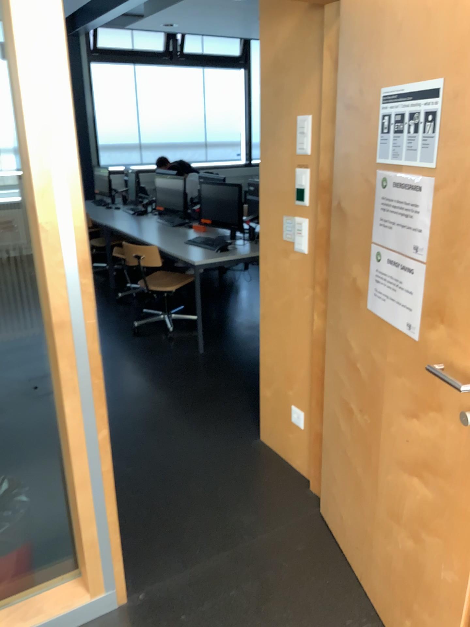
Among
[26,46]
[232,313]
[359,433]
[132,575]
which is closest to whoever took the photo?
[26,46]

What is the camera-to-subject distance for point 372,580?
5.88ft

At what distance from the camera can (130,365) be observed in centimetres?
384

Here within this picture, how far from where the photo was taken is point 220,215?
15.2ft

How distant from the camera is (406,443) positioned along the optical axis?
147 centimetres

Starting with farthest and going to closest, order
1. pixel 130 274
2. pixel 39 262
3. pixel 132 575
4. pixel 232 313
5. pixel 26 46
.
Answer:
1. pixel 232 313
2. pixel 130 274
3. pixel 132 575
4. pixel 39 262
5. pixel 26 46

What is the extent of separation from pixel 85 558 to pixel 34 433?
1375mm

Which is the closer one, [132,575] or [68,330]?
[68,330]

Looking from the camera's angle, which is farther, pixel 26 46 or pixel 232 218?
pixel 232 218

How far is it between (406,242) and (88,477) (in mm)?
1204

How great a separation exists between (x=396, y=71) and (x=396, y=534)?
4.31 ft

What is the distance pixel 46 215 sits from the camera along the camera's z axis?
1402mm

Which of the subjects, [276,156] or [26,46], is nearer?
[26,46]

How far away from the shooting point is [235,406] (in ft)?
10.6

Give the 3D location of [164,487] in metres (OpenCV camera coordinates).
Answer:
(-0.33, 0.85, 2.48)

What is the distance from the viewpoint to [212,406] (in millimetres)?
3234

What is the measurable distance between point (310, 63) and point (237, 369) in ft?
7.42

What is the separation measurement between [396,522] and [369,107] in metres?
1.22

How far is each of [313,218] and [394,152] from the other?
69 cm

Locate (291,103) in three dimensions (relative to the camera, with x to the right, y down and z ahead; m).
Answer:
(0.23, -0.82, 2.12)

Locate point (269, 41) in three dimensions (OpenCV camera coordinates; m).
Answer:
(0.15, -1.10, 2.18)

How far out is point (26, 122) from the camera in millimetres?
1328

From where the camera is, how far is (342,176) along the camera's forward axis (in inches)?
68.7
